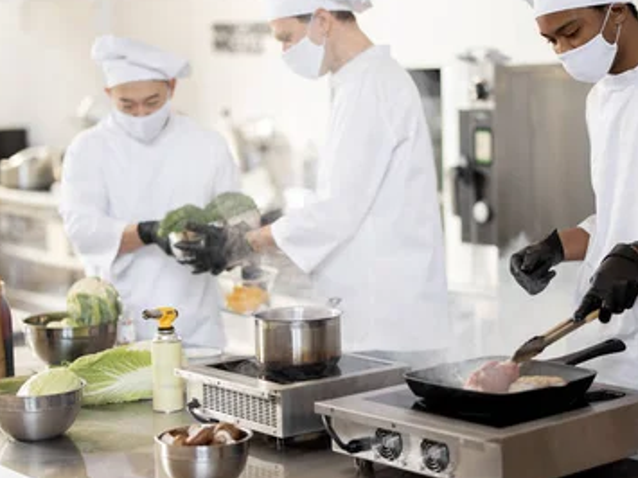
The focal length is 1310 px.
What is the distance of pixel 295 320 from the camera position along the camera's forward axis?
238cm

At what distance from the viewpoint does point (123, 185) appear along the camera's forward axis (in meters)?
3.92

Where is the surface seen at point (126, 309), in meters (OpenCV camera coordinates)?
(-0.55, 0.20, 3.79)

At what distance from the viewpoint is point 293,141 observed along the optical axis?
6438 mm

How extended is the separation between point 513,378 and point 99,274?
79.8 inches

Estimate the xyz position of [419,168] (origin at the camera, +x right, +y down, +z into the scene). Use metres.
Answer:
(0.25, -0.18, 3.28)

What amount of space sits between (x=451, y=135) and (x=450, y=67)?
0.97 ft

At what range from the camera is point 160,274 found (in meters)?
3.87

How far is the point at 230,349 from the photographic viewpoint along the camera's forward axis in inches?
236

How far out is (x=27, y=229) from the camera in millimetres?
7362

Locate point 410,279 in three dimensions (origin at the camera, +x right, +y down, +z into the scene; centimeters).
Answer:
(23, 10, 332)

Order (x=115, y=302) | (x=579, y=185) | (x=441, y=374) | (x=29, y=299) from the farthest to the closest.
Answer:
(x=29, y=299) → (x=579, y=185) → (x=115, y=302) → (x=441, y=374)

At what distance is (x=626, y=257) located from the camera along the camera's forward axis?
7.66 ft

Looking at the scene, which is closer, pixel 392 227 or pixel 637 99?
pixel 637 99

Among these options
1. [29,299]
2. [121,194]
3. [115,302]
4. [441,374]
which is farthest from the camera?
[29,299]

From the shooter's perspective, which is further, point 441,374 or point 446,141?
point 446,141

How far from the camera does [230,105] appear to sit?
6.83 m

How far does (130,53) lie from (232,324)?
7.54ft

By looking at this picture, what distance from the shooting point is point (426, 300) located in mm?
3360

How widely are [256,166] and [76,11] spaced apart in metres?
1.96

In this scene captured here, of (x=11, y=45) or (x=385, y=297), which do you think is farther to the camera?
(x=11, y=45)

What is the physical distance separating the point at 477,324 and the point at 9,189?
138 inches

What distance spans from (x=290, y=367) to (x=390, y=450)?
0.36 meters
